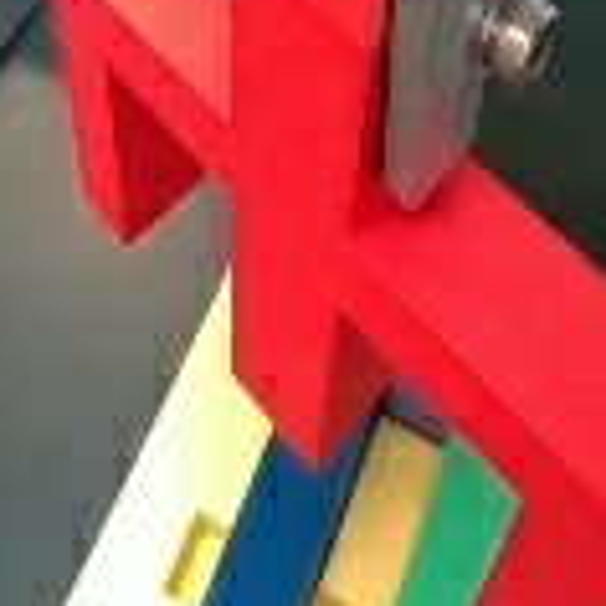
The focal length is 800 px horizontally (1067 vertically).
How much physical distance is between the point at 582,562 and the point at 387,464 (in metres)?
0.25

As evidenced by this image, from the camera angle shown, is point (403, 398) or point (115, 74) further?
point (403, 398)

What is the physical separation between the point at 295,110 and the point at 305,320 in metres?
0.04

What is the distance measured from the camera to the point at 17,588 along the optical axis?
41.7 centimetres

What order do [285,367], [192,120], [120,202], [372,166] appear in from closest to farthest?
[372,166], [192,120], [285,367], [120,202]

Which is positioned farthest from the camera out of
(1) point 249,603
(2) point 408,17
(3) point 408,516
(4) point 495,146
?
(4) point 495,146

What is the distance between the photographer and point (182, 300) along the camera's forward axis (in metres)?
0.48

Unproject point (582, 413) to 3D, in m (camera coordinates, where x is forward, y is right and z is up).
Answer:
(0.134, 0.047, -0.014)

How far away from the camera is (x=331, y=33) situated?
4.94 inches

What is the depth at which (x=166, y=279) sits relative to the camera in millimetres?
489

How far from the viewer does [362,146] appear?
0.13 m

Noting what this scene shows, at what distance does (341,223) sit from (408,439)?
25.4 cm

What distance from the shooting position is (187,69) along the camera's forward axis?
0.539ft

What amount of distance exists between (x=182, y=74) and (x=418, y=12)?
2.55 inches

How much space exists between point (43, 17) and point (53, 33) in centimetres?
1.5

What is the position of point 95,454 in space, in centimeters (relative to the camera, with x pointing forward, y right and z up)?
(44.5, -11.5, -6.2)

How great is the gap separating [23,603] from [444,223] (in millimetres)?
338

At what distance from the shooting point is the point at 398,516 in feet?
1.23

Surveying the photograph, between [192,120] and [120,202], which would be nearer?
[192,120]

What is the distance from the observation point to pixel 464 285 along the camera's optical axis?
14.5 centimetres

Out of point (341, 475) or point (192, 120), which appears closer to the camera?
point (192, 120)

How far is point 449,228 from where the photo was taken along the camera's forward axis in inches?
5.91

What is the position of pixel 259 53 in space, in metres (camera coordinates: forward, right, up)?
(0.141, -0.008, 0.033)
